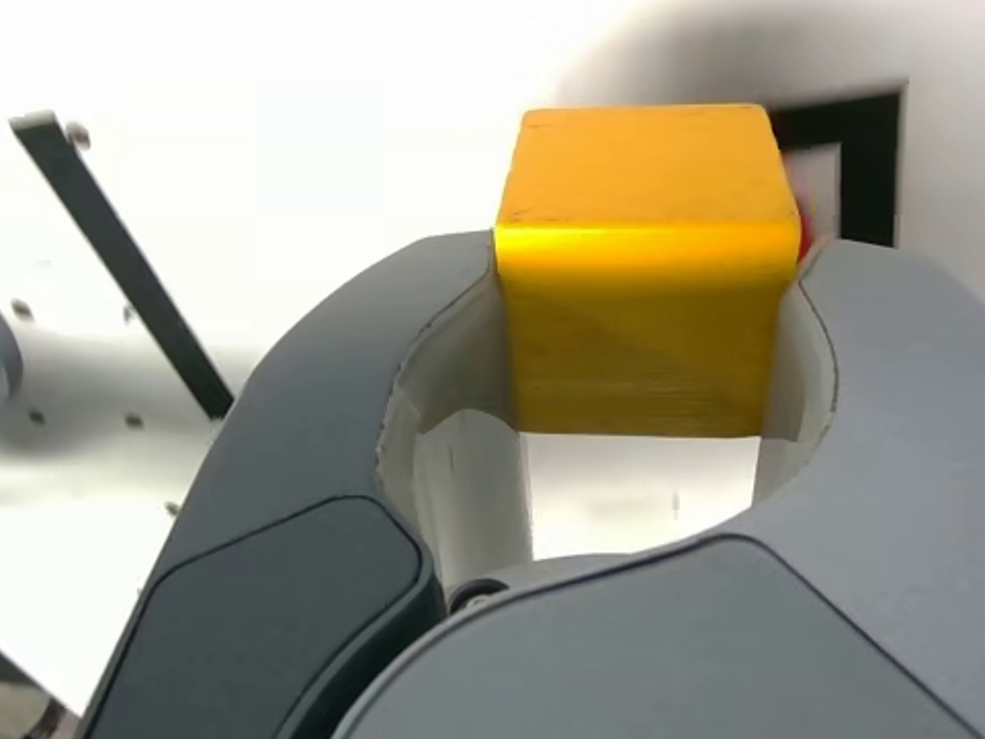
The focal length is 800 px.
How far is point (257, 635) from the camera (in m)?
0.07
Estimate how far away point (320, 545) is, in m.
0.07
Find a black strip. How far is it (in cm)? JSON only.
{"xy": [117, 263], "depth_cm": 31.0}
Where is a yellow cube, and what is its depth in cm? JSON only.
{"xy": [639, 263], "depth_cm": 10.2}
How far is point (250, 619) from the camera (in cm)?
6.6
